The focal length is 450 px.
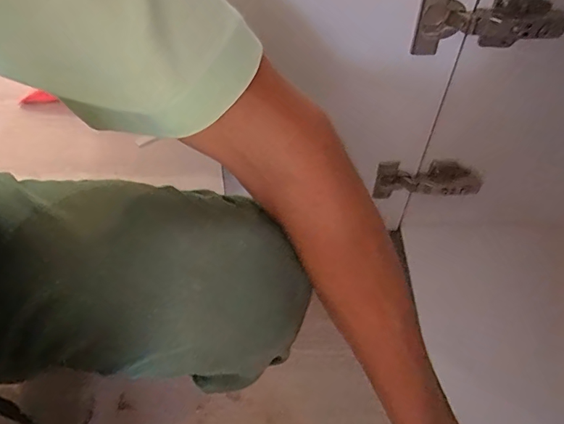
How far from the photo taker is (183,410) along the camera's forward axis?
0.545 metres

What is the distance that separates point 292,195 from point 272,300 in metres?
0.062

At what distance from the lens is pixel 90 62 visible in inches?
8.02

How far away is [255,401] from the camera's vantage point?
21.69 inches

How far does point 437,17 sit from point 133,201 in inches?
11.95

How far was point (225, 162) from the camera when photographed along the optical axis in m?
0.261

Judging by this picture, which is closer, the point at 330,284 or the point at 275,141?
the point at 275,141

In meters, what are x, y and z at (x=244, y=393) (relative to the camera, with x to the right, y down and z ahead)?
(-0.046, 0.221, 0.556)

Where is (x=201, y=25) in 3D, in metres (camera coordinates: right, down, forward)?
(-0.041, -0.095, 0.224)

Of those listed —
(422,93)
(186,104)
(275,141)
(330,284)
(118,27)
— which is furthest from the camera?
(422,93)

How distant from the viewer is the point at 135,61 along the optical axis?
0.663 ft

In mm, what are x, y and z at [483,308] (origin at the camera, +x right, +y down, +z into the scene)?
(250, 119, 563)

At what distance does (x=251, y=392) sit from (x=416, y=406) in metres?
0.311

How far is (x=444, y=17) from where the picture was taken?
1.272 feet

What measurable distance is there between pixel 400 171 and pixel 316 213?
1.030ft

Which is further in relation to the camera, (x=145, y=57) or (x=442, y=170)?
(x=442, y=170)

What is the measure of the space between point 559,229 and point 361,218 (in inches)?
18.28

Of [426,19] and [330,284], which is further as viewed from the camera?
[426,19]

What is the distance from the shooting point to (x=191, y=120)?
0.724ft

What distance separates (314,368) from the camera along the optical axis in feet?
1.872

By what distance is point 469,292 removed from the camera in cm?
57.1

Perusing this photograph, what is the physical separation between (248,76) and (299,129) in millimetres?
40

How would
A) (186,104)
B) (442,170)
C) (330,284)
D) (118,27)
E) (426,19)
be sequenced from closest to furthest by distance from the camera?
(118,27) → (186,104) → (330,284) → (426,19) → (442,170)
